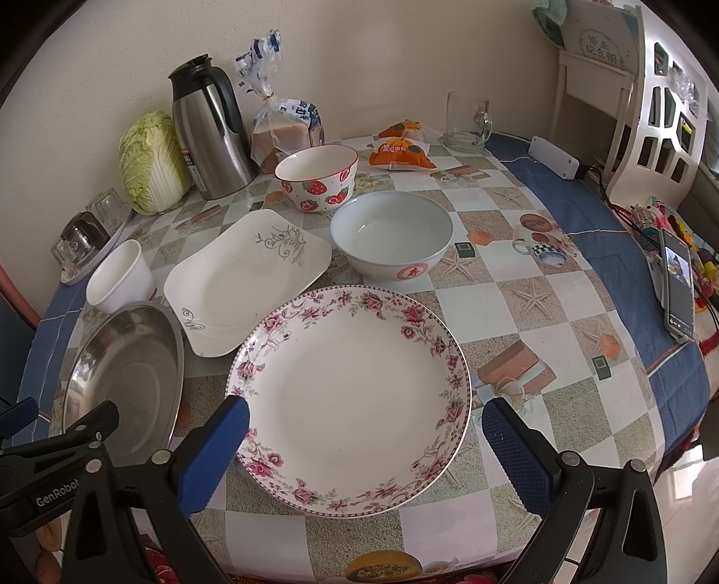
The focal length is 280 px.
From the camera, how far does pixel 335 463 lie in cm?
17.1

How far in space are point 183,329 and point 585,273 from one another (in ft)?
1.495

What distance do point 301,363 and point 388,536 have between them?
15.5 cm

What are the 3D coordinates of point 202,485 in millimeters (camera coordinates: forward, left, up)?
(59, 47, -56)

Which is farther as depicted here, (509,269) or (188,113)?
(188,113)

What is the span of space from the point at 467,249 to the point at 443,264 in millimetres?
39

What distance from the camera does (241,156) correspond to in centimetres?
43.8

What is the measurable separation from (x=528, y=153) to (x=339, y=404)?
1.987 feet

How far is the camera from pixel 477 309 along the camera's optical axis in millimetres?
248

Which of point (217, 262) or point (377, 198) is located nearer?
point (377, 198)

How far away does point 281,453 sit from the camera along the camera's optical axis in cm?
17.5

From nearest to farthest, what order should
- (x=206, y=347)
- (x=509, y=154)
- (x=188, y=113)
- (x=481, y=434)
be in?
(x=481, y=434)
(x=206, y=347)
(x=188, y=113)
(x=509, y=154)

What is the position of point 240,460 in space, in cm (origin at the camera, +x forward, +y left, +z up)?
(15.3, 8.2, -11.3)

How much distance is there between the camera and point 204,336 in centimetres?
23.8

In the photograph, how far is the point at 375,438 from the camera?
7.14 inches

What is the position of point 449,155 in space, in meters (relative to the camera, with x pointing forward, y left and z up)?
(0.467, -0.167, 0.262)

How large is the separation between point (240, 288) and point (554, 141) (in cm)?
78.8

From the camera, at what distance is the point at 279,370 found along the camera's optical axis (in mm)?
223

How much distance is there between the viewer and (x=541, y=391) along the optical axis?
0.189 meters

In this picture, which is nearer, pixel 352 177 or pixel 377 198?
pixel 377 198

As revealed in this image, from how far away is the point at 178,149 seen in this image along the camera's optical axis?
0.412 metres

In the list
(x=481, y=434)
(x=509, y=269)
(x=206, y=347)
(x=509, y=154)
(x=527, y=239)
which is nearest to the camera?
(x=481, y=434)

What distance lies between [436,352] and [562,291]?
0.176 m
